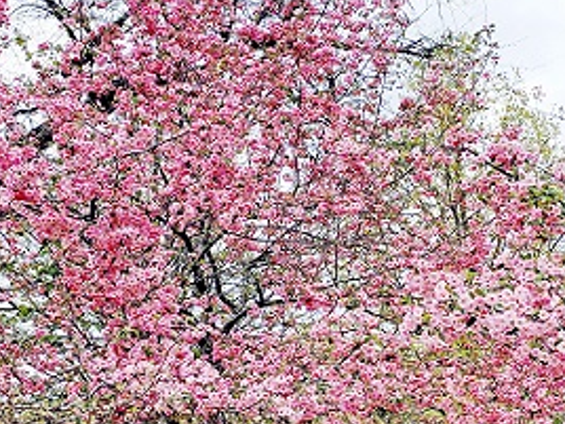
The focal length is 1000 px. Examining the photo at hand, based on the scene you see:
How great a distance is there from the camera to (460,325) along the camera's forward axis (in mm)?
4829

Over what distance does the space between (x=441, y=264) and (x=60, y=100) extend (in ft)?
8.46

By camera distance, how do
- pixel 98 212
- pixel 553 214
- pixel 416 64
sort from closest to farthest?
pixel 553 214
pixel 98 212
pixel 416 64

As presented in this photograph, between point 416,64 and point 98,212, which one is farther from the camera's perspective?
point 416,64

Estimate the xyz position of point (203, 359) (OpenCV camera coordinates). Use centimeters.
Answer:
(-45, 84, 568)

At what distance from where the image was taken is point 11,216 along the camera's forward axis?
5779 millimetres

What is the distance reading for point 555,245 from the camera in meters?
5.55

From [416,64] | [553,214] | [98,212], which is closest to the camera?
[553,214]

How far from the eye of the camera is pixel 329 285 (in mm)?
6150

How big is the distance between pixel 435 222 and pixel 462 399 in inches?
78.2

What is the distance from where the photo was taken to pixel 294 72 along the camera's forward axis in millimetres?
6758

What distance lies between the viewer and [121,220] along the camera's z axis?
18.7ft

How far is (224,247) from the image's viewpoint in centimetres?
649

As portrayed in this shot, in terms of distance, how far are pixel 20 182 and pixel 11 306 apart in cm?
86

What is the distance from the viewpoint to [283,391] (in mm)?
5350

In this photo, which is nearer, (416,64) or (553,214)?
(553,214)

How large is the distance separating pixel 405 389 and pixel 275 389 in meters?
0.76

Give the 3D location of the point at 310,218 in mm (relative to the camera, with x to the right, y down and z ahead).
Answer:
(182, 41, 6324)

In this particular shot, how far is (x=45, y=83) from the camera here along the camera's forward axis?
656cm

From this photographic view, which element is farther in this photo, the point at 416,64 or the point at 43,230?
the point at 416,64

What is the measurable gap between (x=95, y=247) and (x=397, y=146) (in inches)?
77.2

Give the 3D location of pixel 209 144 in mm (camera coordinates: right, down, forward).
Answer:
(-421, -392, 5877)

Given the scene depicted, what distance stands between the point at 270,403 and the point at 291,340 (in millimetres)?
476
